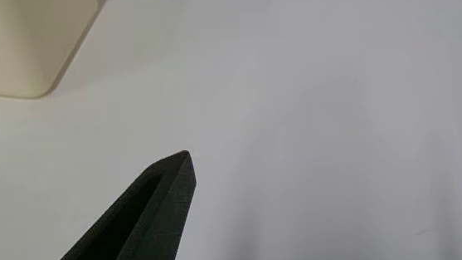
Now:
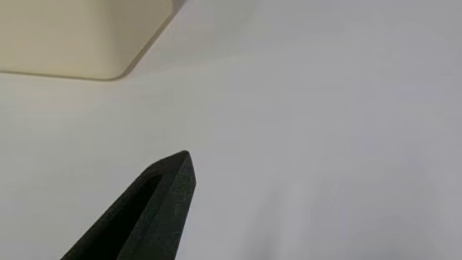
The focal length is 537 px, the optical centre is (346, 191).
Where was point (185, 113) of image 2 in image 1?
[116, 138]
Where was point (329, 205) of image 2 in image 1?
[259, 244]
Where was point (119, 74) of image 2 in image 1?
[43, 91]
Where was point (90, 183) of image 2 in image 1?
[24, 226]
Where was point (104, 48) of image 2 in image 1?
[26, 68]
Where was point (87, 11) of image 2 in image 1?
[4, 34]
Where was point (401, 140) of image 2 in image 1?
[329, 167]
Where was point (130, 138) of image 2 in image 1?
[61, 170]
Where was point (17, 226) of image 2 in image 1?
out of view
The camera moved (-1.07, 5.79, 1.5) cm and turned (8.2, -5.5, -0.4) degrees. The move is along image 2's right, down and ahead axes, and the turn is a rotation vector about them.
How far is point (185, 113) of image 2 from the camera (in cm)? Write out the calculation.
In image 1: (116, 138)
Lens distortion: small
Corrected for the turn = (116, 138) rotated by (-8.2, 5.5, 0.4) degrees = (176, 214)
Disparity in y = 214 − 113 = 101 px
Pixels from centre = 214 − 191 = 23 px
Depth = (focal length × move down − pixels from centre × move ahead) ÷ disparity = (537 × 5.79 − 23 × 1.5) ÷ 101 = (3109.23 − 34.5) ÷ 101 = 3074.73 ÷ 101 = 30.4 cm
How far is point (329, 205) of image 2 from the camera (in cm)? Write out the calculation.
In image 1: (259, 244)
Lens distortion: small
Corrected for the turn = (259, 244) rotated by (-8.2, 5.5, 0.4) degrees = (309, 322)
Disparity in y = 322 − 205 = 117 px
Pixels from centre = 322 − 191 = 131 px
Depth = (focal length × move down − pixels from centre × move ahead) ÷ disparity = (537 × 5.79 − 131 × 1.5) ÷ 117 = (3109.23 − 196.5) ÷ 117 = 2912.73 ÷ 117 = 24.9 cm
